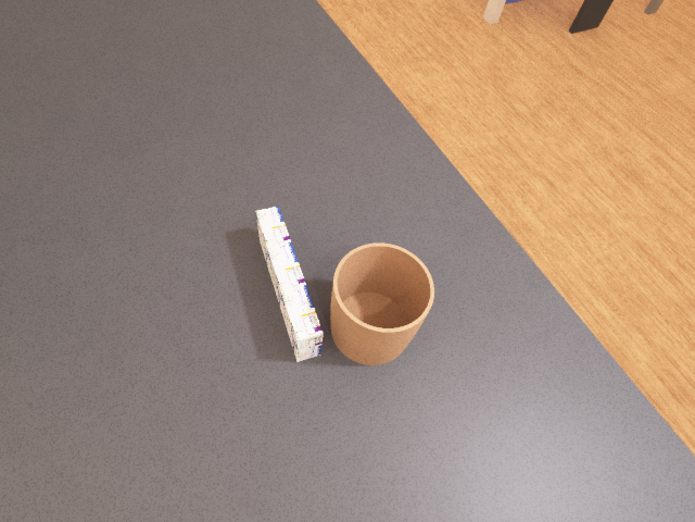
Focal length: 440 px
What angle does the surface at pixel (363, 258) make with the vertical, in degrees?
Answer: 0°
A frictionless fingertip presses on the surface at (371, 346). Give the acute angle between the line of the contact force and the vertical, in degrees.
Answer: 89°
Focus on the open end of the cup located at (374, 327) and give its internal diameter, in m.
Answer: 0.09 meters
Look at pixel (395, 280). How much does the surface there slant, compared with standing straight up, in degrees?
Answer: 2°
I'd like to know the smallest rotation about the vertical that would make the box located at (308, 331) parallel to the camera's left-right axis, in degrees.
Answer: 70°
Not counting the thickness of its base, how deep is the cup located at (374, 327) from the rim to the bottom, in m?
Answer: 0.09 meters
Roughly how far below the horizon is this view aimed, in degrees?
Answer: 57°
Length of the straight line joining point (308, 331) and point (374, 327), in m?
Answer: 0.07 meters
